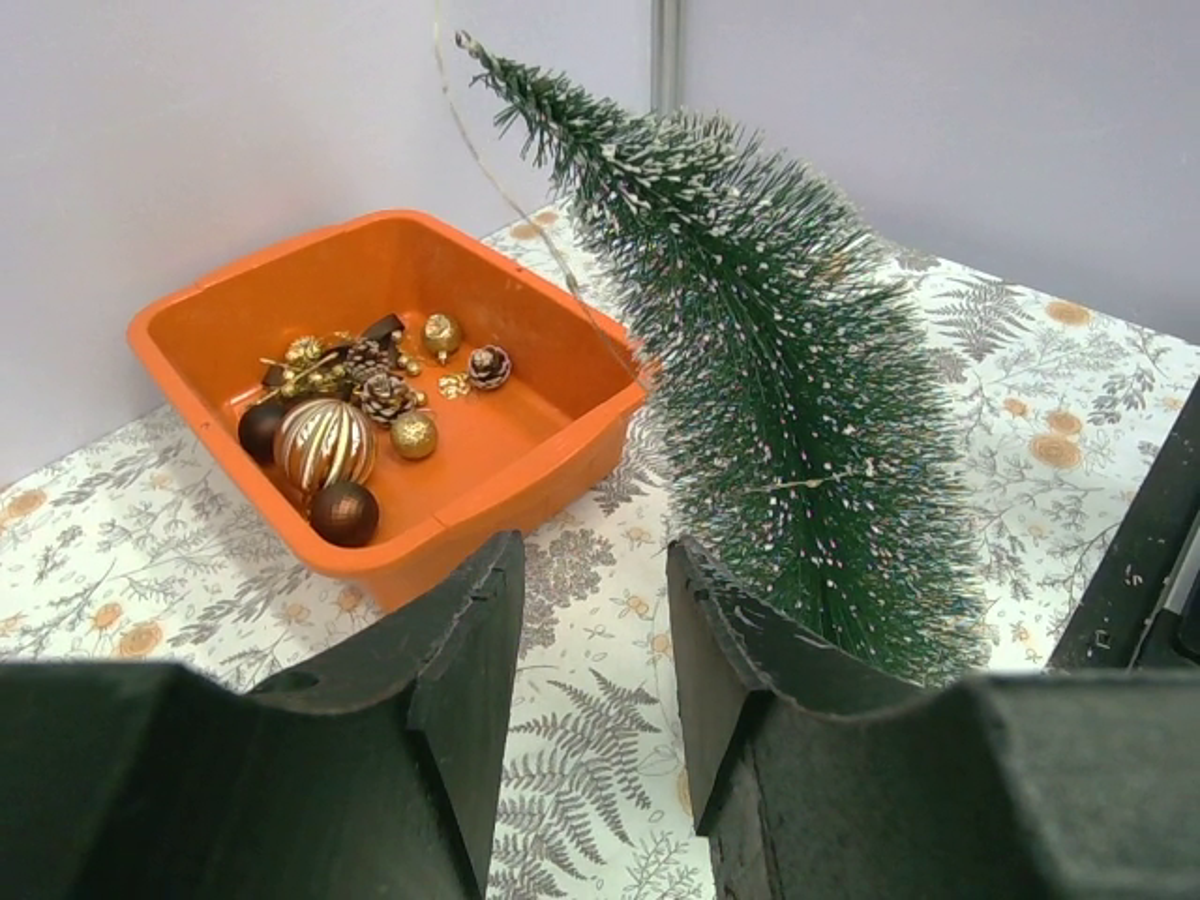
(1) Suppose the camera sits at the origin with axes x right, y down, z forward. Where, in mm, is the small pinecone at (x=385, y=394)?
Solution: [-182, -52, 611]
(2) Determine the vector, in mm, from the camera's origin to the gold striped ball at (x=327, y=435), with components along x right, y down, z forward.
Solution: [-204, -16, 540]
